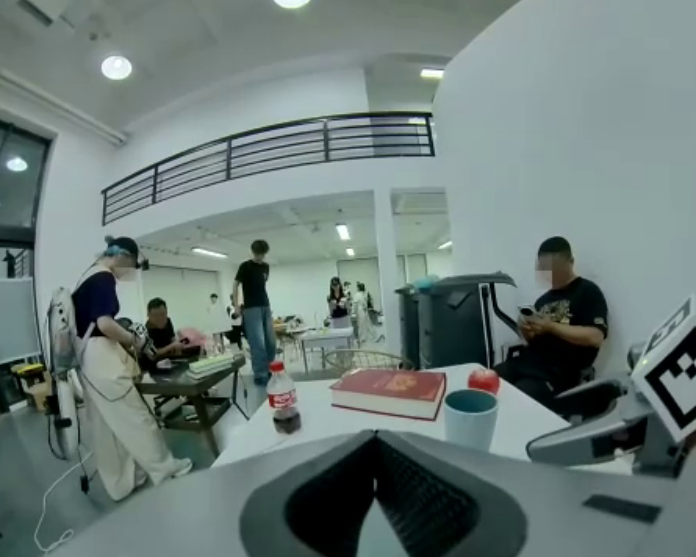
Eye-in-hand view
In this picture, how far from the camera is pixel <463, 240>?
2.50 meters
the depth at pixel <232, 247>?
5.43 meters
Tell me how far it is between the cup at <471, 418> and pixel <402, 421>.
0.25 meters
